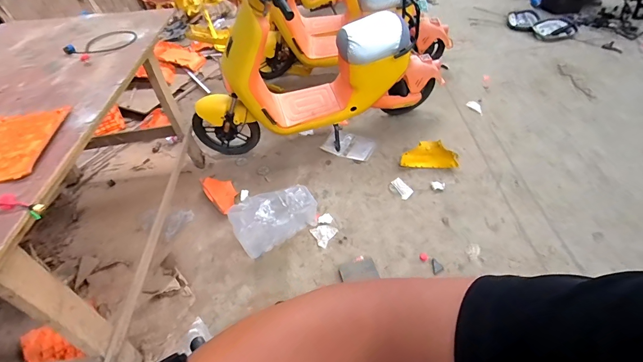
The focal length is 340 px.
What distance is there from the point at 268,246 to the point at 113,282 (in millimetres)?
691

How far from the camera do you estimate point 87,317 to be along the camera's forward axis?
0.973m

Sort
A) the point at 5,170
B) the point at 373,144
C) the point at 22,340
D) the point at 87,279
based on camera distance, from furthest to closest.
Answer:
the point at 373,144 → the point at 87,279 → the point at 22,340 → the point at 5,170

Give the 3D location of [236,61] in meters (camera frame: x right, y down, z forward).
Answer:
(-0.387, -0.540, 1.532)

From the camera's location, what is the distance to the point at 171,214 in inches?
65.84

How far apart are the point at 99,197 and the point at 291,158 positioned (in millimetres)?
1105

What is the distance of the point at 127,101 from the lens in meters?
2.454

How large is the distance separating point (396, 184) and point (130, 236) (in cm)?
142.9

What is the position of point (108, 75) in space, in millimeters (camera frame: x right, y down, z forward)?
(-772, -383, 1227)

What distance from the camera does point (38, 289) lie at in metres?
0.846

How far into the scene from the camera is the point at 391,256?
1466 millimetres

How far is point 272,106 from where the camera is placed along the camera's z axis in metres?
1.826

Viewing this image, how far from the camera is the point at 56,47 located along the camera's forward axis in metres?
1.463

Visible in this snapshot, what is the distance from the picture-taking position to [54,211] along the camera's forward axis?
183.2cm

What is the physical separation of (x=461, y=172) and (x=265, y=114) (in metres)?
1.066

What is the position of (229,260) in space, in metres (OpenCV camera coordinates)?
(-0.418, 0.363, 1.544)

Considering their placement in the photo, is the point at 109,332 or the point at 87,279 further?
the point at 87,279

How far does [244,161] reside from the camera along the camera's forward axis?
6.398ft

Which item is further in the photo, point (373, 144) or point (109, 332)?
point (373, 144)

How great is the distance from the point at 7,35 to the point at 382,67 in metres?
1.821

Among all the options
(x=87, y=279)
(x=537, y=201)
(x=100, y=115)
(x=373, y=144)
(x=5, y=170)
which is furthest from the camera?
(x=373, y=144)

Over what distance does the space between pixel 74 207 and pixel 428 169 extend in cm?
194.7

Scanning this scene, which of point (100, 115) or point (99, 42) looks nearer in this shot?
point (100, 115)
